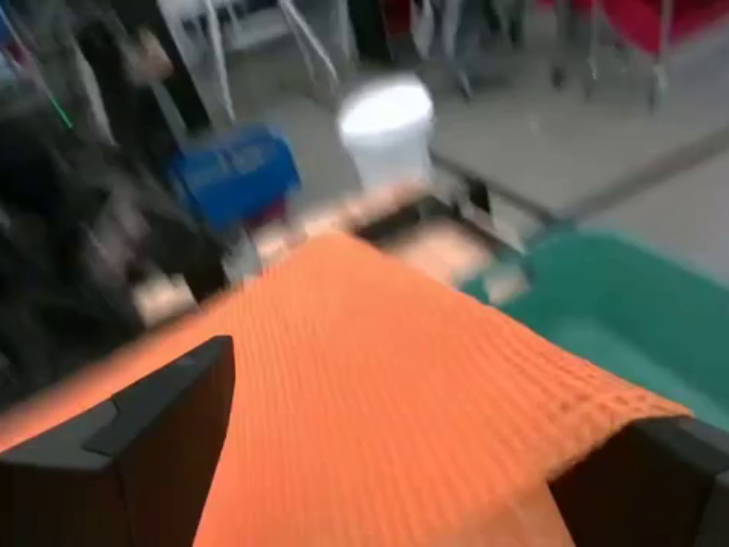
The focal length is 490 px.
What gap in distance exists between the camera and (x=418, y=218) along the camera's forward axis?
0.754 m

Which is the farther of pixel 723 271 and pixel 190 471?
pixel 723 271

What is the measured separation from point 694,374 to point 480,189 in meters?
0.401

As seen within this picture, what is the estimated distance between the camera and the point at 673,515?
2.62 inches

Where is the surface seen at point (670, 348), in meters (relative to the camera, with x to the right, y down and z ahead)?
(0.270, 0.067, 0.451)

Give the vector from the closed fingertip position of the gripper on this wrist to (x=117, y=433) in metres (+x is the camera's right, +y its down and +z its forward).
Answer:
(-0.035, 0.002, -0.048)

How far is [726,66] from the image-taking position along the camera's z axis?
2.840 meters

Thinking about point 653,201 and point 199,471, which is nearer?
point 199,471

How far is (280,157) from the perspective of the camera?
2014 mm

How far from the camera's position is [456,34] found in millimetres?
3315

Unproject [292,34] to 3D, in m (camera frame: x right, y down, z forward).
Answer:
(-0.666, -2.187, 4.464)

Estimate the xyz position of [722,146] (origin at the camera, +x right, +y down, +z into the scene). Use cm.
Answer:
(160.5, -57.1, 231.2)

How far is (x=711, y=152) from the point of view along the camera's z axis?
229.0 centimetres

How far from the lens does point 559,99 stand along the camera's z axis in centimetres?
302.6

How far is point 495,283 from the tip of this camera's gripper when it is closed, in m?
0.388

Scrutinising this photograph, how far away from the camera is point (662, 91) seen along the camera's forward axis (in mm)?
2782

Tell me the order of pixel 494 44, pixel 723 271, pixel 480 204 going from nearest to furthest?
pixel 480 204 → pixel 723 271 → pixel 494 44

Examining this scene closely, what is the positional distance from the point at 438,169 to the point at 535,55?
153.9 centimetres

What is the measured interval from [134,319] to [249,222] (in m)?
1.877

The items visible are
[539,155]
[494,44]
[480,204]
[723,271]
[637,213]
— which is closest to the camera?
[480,204]

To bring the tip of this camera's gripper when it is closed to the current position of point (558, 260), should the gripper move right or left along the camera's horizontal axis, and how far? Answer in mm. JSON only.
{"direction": "right", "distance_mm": 182}

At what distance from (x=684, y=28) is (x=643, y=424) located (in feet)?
10.245

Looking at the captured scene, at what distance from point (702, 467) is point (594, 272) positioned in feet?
1.504

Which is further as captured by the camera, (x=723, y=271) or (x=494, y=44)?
(x=494, y=44)

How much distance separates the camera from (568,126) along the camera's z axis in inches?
108.35

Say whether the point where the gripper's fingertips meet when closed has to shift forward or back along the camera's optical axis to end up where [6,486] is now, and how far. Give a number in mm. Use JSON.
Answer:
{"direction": "back", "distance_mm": 71}

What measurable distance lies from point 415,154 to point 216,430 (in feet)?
6.078
